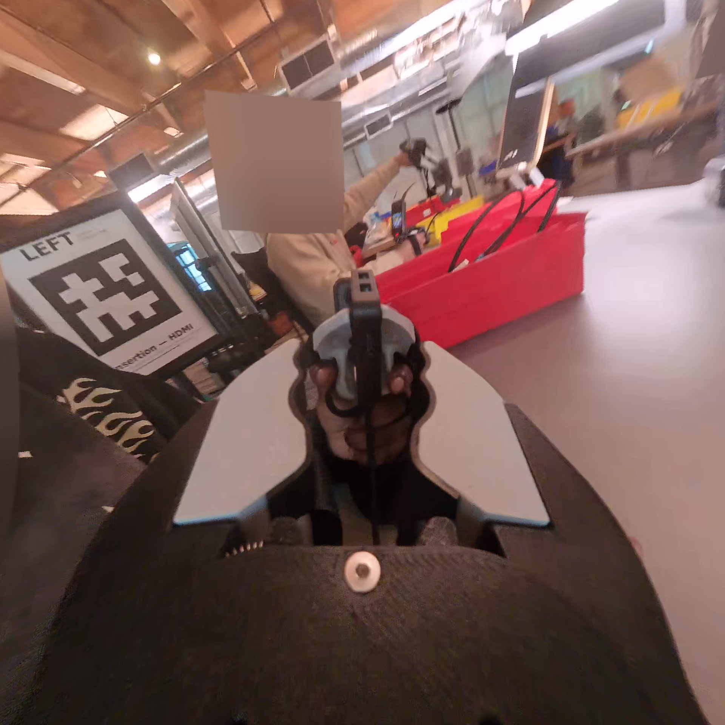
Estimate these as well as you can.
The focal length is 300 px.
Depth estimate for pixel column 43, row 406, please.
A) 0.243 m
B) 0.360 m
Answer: A) 0.243 m
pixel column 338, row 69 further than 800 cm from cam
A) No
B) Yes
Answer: A) No
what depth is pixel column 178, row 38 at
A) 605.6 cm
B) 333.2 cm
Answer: B) 333.2 cm
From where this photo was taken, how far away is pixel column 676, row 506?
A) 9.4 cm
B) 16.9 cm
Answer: B) 16.9 cm
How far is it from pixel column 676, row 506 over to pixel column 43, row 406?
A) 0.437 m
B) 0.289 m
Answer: A) 0.437 m
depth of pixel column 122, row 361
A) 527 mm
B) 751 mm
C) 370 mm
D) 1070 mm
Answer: A) 527 mm
